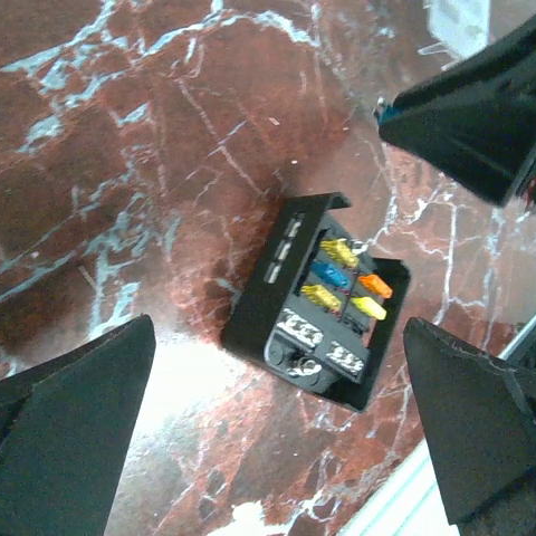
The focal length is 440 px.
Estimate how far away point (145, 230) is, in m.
0.178
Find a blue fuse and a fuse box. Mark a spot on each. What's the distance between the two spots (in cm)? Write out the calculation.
Blue fuse: at (327, 273), depth ≈ 20.6 cm
Fuse box: at (315, 315), depth ≈ 21.2 cm
Difference across the image ≈ 2.1 cm
Depth difference = 21.2 − 20.6 = 0.6 cm
Distance = √(difference across the image² + depth difference²) = √(2.1² + 0.6²) = 2.2 cm
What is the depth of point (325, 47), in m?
0.243
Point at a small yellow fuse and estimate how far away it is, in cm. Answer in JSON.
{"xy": [337, 248], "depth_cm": 21.0}
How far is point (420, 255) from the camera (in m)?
0.323
